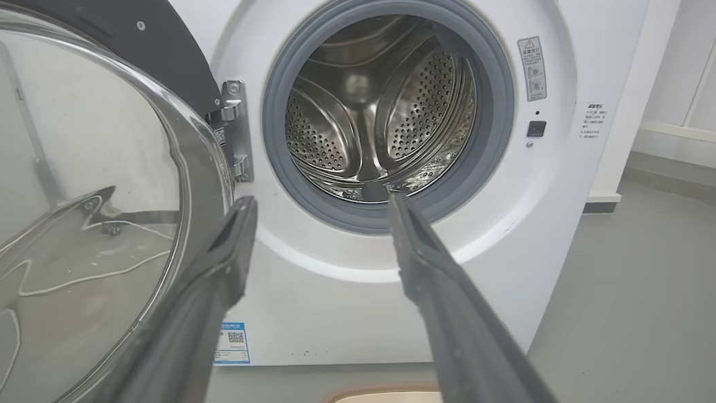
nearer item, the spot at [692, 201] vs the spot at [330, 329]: spot at [330, 329]
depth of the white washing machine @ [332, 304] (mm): 581
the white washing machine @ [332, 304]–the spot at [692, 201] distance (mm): 1567
